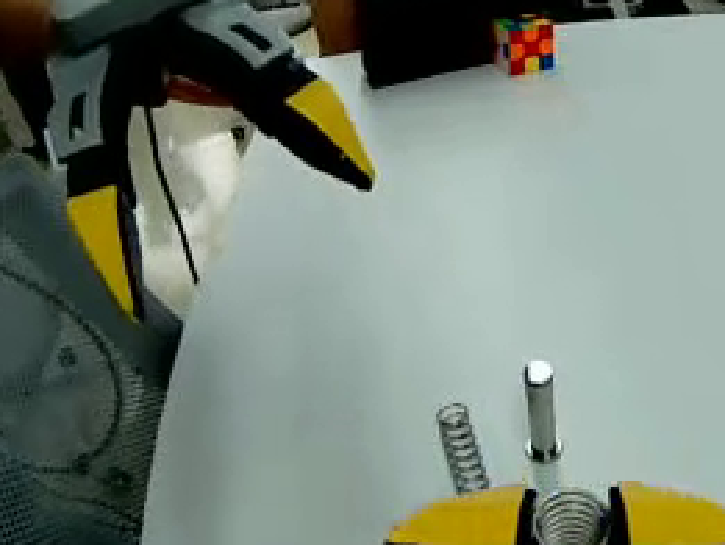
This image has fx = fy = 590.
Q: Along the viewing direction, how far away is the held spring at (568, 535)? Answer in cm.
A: approximately 10.7cm
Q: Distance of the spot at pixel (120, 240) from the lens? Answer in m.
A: approximately 0.185m
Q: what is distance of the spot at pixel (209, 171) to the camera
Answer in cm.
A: approximately 246.6cm
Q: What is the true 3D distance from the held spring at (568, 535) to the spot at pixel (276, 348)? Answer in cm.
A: approximately 26.5cm
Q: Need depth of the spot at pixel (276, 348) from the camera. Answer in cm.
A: approximately 35.5cm
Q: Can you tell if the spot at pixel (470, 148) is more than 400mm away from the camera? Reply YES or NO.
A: YES
